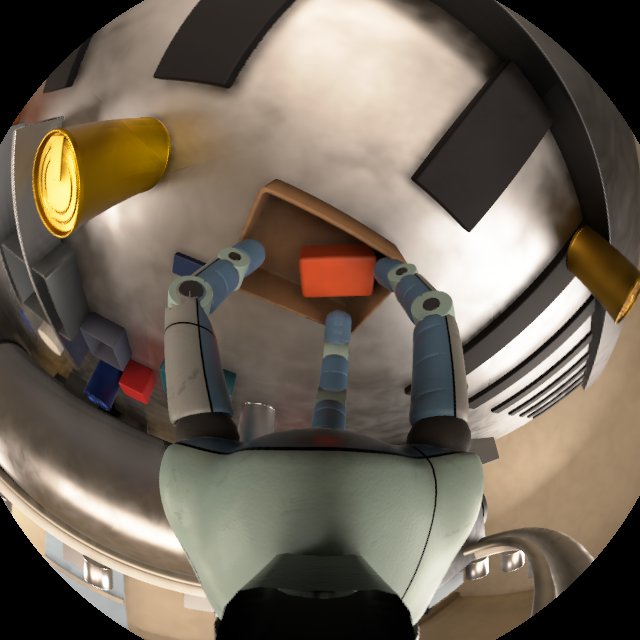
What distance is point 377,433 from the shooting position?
1.507ft

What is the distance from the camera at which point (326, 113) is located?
88mm

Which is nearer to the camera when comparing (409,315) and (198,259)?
(409,315)

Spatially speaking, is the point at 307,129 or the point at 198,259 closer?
the point at 307,129

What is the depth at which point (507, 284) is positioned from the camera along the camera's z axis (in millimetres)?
168

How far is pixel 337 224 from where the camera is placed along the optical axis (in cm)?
10.8

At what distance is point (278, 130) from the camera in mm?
96

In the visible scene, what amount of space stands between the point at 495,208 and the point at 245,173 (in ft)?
0.613

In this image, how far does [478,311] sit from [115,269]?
0.389 metres

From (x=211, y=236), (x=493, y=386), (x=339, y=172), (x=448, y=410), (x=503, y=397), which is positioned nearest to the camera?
(x=448, y=410)

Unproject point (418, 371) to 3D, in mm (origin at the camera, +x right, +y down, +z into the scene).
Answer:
(31, 16, 62)

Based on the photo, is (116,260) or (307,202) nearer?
(307,202)

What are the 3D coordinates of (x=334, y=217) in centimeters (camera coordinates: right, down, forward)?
(0.8, -5.6, 11.0)

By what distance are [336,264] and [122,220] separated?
190 mm

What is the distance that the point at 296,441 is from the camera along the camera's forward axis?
1.16 inches

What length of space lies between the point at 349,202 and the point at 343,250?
0.109 feet

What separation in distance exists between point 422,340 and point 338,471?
0.188ft

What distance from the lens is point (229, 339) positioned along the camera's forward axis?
0.739 feet

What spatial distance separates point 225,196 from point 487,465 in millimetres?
4103

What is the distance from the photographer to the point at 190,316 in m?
0.063

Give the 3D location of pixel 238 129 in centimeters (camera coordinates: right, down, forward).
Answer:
(-5.0, -11.7, 9.3)

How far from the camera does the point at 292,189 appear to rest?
112 millimetres

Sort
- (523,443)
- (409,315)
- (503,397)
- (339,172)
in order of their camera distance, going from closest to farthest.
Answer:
1. (409,315)
2. (339,172)
3. (503,397)
4. (523,443)
